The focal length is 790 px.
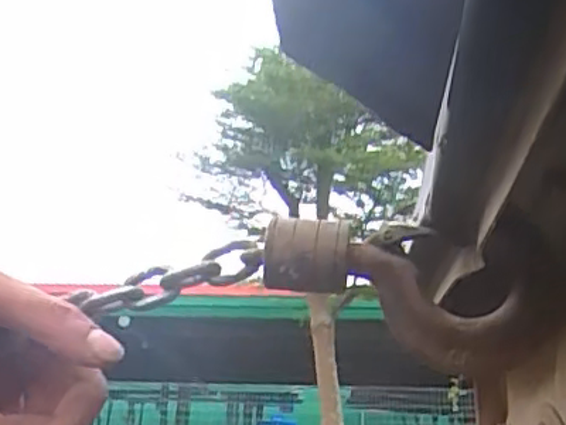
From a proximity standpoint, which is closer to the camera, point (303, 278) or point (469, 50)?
point (469, 50)

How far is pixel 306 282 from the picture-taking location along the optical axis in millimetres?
331

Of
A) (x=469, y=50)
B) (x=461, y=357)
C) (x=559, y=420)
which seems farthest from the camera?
(x=559, y=420)

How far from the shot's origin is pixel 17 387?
14.04 inches

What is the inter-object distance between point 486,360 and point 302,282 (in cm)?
8.1

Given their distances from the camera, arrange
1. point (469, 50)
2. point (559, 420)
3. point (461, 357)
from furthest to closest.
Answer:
1. point (559, 420)
2. point (461, 357)
3. point (469, 50)

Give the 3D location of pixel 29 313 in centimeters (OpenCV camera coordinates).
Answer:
(-10.4, 4.2, 32.4)

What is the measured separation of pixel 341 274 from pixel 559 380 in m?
0.182

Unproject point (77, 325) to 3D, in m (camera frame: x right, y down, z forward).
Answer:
(-0.085, 0.046, 0.324)

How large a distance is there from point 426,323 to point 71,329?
145 millimetres

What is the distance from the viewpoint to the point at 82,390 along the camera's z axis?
0.345 m

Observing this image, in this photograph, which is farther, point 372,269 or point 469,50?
point 372,269

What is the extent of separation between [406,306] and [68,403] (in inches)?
5.99

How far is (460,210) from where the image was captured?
30.1 cm

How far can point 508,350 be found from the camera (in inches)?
12.58

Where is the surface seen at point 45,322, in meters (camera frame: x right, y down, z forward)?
(-0.097, 0.045, 0.324)

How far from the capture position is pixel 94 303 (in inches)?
13.37

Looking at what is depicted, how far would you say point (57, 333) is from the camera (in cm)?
32.3

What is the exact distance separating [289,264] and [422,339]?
62 millimetres

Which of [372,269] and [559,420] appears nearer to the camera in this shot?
[372,269]

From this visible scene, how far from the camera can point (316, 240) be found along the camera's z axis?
0.321 m

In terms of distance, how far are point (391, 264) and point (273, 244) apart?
50mm

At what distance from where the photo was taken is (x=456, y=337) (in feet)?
1.033
